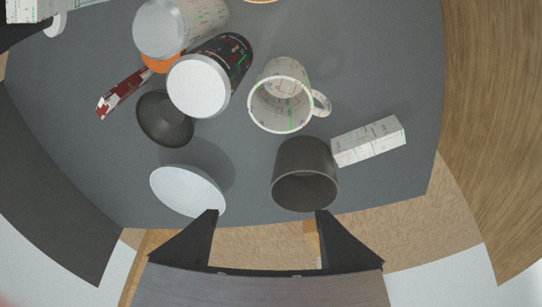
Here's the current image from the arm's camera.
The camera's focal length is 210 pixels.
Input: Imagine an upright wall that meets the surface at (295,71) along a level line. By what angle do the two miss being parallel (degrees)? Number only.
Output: 1
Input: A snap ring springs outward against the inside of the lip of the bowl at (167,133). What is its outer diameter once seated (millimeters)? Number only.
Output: 112
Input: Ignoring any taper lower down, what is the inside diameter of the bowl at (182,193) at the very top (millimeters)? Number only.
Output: 168
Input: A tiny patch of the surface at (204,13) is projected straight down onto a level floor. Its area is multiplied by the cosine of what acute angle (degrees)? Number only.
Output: 90
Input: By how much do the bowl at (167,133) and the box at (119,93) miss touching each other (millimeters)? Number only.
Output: 12
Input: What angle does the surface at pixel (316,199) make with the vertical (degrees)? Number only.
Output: 2
